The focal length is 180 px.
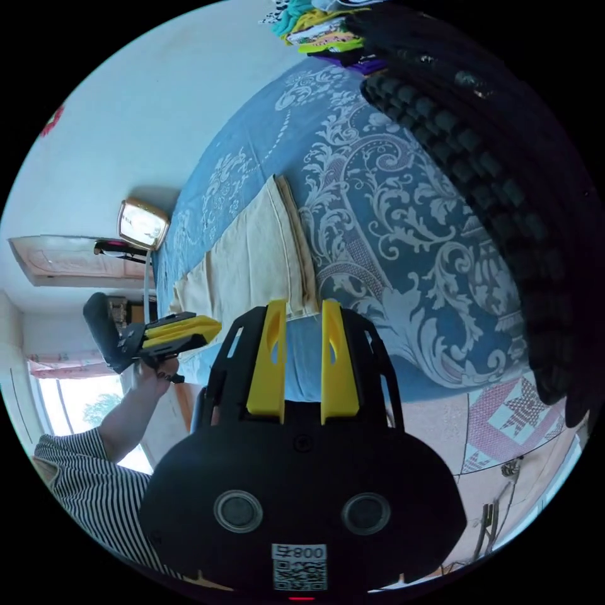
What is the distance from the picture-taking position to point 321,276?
29.0cm

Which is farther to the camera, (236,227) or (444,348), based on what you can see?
(236,227)

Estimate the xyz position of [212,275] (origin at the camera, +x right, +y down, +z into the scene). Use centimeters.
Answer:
(-30.2, -10.0, 52.6)

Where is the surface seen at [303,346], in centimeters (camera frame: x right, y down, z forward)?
(-0.4, 6.7, 29.7)

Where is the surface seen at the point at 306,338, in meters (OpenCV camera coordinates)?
(0.001, 0.053, 0.294)

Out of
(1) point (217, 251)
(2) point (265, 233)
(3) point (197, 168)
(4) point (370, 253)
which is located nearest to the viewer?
(4) point (370, 253)

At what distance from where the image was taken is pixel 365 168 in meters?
0.236

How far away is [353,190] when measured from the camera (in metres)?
0.251

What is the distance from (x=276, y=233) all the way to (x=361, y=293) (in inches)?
8.51

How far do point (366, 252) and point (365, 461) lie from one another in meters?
0.248

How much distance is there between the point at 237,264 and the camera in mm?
436

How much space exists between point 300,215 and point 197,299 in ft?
1.670

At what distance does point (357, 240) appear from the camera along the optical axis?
0.251 meters

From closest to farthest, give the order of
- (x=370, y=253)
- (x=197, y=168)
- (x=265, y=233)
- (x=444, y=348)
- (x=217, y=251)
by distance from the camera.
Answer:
(x=444, y=348), (x=370, y=253), (x=265, y=233), (x=217, y=251), (x=197, y=168)

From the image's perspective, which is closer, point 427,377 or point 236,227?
point 427,377

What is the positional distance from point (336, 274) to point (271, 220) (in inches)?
7.95

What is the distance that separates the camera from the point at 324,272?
0.286 meters

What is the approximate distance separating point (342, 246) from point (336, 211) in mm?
65

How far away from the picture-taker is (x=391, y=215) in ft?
0.714

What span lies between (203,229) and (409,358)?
2.611ft

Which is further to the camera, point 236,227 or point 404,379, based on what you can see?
point 236,227

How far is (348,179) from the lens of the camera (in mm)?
255

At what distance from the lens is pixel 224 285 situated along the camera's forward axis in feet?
1.558
